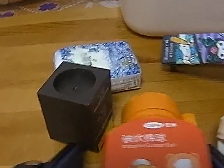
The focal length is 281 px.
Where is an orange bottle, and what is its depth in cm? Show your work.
Pixel: (157, 156)
Edges: (101, 155), (209, 150)
Span in the image = sqrt((209 - 101)^2 + (155 - 150)^2) = 108 px
Actual span ≈ 4.8 cm
Distance = focal length * actual span / span in the image = 281 * 4.8 / 108 = 12.5 cm
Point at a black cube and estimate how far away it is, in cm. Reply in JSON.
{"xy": [76, 108], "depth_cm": 14.6}
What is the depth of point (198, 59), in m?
0.209
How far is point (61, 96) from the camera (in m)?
0.146
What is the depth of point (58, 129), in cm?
16.1
